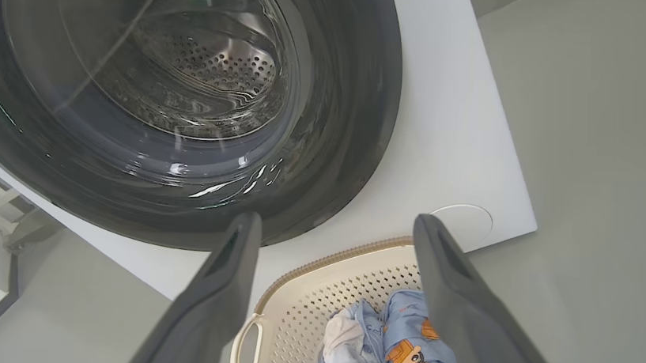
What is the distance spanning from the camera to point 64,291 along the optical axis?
126.9 cm

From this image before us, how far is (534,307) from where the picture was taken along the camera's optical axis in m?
0.502

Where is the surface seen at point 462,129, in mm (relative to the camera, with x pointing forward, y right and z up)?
(441, 158, 59)

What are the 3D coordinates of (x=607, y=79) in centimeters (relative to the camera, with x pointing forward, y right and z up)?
(70.3, 52.1, 18.7)

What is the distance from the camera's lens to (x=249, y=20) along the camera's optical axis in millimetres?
403

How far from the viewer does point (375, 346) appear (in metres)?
0.484

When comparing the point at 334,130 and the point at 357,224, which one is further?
the point at 357,224

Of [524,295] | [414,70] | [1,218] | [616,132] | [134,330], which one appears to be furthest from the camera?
[1,218]

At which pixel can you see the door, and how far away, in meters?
(343, 35), 0.336 meters

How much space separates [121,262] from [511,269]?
0.590 metres

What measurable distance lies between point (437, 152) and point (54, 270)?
5.082 feet

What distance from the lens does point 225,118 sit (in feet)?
1.601

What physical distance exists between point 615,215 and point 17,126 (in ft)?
2.504

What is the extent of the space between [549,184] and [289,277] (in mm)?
437

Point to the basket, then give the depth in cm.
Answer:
(327, 288), 58.3 cm

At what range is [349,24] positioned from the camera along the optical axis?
0.327 meters

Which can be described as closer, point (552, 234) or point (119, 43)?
point (119, 43)

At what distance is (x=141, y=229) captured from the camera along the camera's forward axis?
51.1 cm

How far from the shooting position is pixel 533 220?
53.6 cm
